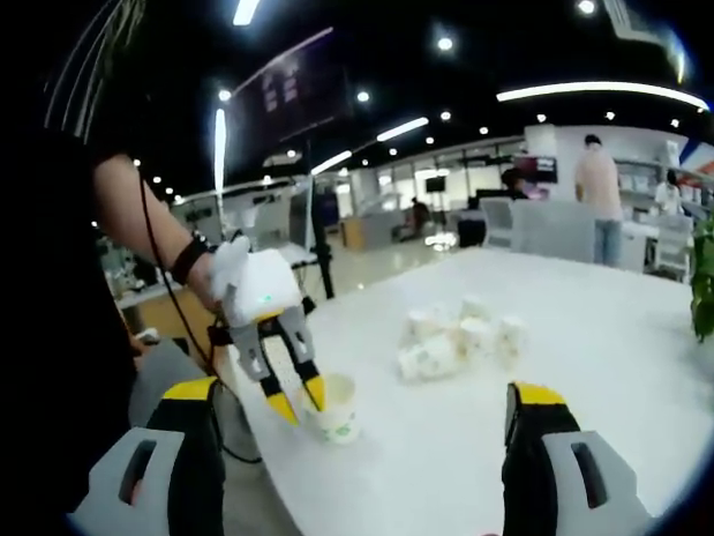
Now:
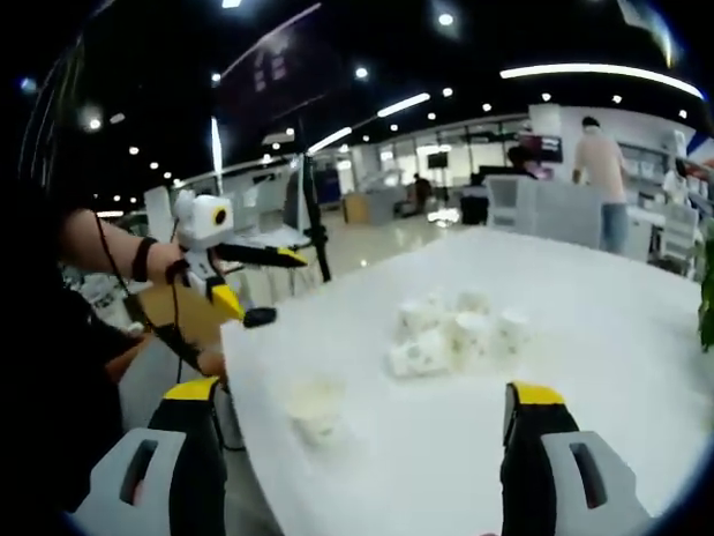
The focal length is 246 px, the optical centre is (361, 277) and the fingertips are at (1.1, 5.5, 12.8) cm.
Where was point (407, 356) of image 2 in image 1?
[415, 360]
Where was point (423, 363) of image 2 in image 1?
[431, 366]
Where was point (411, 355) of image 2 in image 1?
[419, 359]
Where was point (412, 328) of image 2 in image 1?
[419, 335]
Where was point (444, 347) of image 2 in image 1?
[450, 351]
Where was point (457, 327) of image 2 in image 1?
[462, 332]
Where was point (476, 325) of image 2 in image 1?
[479, 330]
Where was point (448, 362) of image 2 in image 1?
[454, 365]
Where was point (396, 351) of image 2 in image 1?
[404, 357]
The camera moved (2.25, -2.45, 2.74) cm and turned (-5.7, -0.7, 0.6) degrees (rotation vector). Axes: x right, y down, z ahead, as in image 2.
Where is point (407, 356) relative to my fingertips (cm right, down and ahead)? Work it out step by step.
Match in image 1: (415, 360)
Lens distortion: small
With the camera's turn undone = (415, 360) rotated by (5.7, 0.7, -0.6) degrees = (417, 333)
Shift in y = 333 - 356 = -23 px
Pixels from centre = 333 - 277 = 56 px
Depth = (focal length * move down - pixels from centre * move ahead) / shift = (246 * (-2.45) - 56 * 2.74) / (-23) = (-602.7 - 153.44) / (-23) = -756.14 / (-23) = 32.9 cm
Right of the camera ≈ 6.5 cm
Down from the camera ≈ 11.1 cm
Offset = (right, down, depth) - fingertips = (6.5, 11.1, 32.9) - (1.1, 5.5, 12.8) = (5.4, 5.6, 20.1) cm
Would the fingertips close on that exact spot? no
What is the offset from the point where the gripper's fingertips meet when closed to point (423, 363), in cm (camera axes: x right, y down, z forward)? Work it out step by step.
Match in image 1: (431, 366)
Lens distortion: small
With the camera's turn undone = (431, 366) rotated by (5.7, 0.7, -0.6) degrees = (433, 339)
Shift in y = 339 - 363 = -24 px
Pixels from centre = 339 - 277 = 62 px
Depth = (focal length * move down - pixels from centre * move ahead) / shift = (246 * (-2.45) - 62 * 2.74) / (-24) = (-602.7 - 169.88) / (-24) = -772.58 / (-24) = 32.2 cm
Right of the camera ≈ 8.8 cm
Down from the camera ≈ 12.1 cm
Offset = (right, down, depth) - fingertips = (8.8, 12.1, 32.2) - (1.1, 5.5, 12.8) = (7.7, 6.6, 19.4) cm
Would the fingertips close on that exact spot? no
